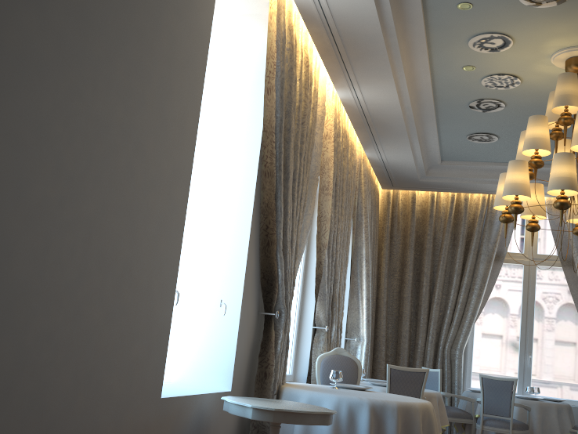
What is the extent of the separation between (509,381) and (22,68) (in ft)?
25.1

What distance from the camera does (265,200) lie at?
237 inches

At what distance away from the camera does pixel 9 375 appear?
112 inches

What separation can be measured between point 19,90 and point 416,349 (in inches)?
378

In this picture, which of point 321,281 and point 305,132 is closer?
point 305,132

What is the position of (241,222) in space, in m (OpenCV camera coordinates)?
(-0.40, 0.04, 5.88)

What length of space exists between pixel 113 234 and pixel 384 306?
860cm

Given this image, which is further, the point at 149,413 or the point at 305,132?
the point at 305,132

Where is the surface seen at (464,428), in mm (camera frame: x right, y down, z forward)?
(2487, 3001, 9902)

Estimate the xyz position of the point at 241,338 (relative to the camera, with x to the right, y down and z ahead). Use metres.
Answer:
(-0.40, 1.01, 5.78)

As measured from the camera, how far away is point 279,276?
20.0 feet

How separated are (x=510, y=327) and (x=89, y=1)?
643 inches

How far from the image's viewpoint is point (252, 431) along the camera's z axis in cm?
580

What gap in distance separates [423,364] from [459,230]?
2312 millimetres

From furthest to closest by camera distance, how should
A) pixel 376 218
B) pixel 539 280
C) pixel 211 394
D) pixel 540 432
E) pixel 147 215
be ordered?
pixel 539 280 → pixel 376 218 → pixel 540 432 → pixel 211 394 → pixel 147 215

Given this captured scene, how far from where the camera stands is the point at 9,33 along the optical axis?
2730mm

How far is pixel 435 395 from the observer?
841 cm

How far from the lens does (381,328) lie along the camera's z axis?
1162 cm

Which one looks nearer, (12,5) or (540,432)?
(12,5)

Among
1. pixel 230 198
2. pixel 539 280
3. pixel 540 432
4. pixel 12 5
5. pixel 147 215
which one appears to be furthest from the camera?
pixel 539 280

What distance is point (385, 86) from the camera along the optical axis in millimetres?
7591

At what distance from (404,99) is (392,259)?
4579 mm

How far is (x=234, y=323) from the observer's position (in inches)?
225
